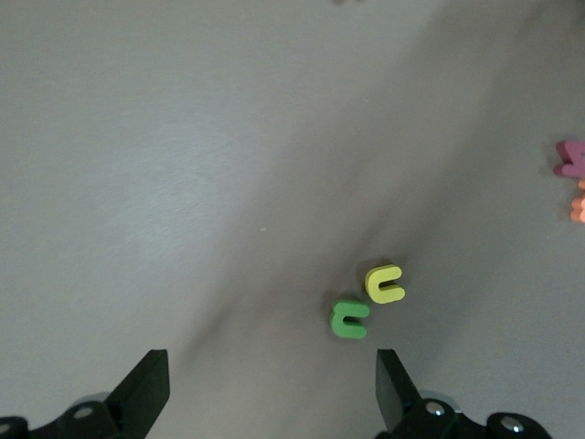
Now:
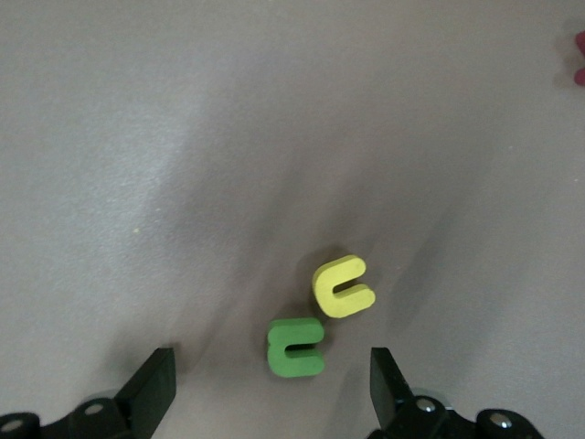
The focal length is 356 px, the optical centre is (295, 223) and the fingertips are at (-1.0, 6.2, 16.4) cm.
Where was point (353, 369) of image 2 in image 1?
[384, 340]
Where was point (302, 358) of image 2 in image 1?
[353, 326]
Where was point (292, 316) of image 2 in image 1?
[351, 298]
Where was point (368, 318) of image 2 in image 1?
[399, 306]
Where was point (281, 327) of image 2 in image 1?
[343, 304]
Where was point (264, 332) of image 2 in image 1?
[330, 305]
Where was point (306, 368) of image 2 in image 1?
[355, 333]
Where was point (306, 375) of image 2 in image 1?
[354, 338]
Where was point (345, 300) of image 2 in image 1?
[385, 292]
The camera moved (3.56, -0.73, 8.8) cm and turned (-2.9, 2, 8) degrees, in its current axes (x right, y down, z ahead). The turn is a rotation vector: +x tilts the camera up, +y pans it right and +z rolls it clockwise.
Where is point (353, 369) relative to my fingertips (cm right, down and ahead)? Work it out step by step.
In image 1: (384, 340)
Lens distortion: small
Without the rotation = (384, 340) rotated by (2.9, -2, -8) degrees = (384, 307)
Disparity in y = 307 - 369 = -62 px
Pixels from centre = 307 - 223 = 84 px
Depth = (focal length * move down - pixels from centre * move ahead) / disparity = (356 * (-0.73) - 84 * 8.8) / (-62) = (-259.88 - 739.2) / (-62) = -999.08 / (-62) = 16.1 cm
Right of the camera = (x - centre x) * depth / focal length = (353 - 295) * 16.1 / 356 = 2.6 cm
Down from the camera = (y - centre y) * depth / focal length = (369 - 223) * 16.1 / 356 = 6.6 cm
From the fingertips = (right, down, depth) - fingertips = (2.6, 6.6, 16.1) - (-1.0, 6.2, 16.4) = (3.6, 0.4, -0.3) cm
Between the fingers? maybe
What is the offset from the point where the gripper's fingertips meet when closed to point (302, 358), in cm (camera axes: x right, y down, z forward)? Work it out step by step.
In image 1: (353, 326)
Lens distortion: small
Without the rotation = (353, 326) rotated by (2.9, -2, -8) degrees = (352, 298)
Disparity in y = 298 - 358 = -60 px
Pixels from centre = 298 - 223 = 75 px
Depth = (focal length * move down - pixels from centre * move ahead) / disparity = (356 * (-0.73) - 75 * 8.8) / (-60) = (-259.88 - 660) / (-60) = -919.88 / (-60) = 15.3 cm
Right of the camera = (x - centre x) * depth / focal length = (302 - 295) * 15.3 / 356 = 0.3 cm
Down from the camera = (y - centre y) * depth / focal length = (358 - 223) * 15.3 / 356 = 5.8 cm
From the fingertips = (right, down, depth) - fingertips = (0.3, 5.8, 15.3) - (-1.0, 6.2, 16.4) = (1.3, -0.4, -1.1) cm
Between the fingers? yes
